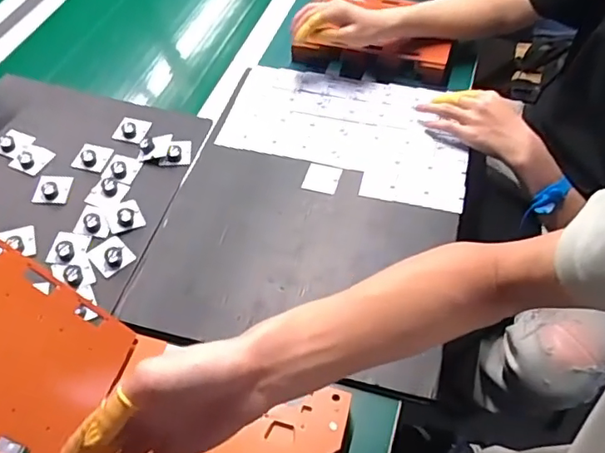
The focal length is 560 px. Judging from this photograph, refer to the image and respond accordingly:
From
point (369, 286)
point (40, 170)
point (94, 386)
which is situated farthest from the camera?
point (40, 170)

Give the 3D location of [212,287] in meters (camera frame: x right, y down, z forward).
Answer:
(-0.109, 0.073, 0.665)

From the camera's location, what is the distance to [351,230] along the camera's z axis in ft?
2.324

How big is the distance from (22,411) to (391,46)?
0.691 m

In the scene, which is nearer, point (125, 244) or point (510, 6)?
point (125, 244)

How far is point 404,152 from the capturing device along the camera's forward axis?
779mm

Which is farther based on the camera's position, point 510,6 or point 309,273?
point 510,6

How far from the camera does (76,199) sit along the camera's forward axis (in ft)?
2.408

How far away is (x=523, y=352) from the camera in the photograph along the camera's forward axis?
75.3cm

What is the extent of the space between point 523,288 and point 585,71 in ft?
1.720

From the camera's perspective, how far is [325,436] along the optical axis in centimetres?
52.8

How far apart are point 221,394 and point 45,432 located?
230 millimetres

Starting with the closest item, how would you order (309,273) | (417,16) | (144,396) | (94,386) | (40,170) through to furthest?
(144,396) → (94,386) → (309,273) → (40,170) → (417,16)

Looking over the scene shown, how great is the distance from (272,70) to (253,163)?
0.636ft

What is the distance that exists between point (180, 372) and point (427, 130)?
21.96 inches

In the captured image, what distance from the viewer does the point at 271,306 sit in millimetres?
643

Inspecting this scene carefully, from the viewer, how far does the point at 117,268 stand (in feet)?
2.202

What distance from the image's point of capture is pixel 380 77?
2.820 ft

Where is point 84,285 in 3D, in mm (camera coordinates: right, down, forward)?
(-262, 71, 654)

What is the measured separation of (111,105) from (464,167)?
20.72 inches

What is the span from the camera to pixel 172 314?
0.636 meters

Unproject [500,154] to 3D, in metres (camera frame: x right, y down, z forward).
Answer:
(0.258, -0.095, 0.749)
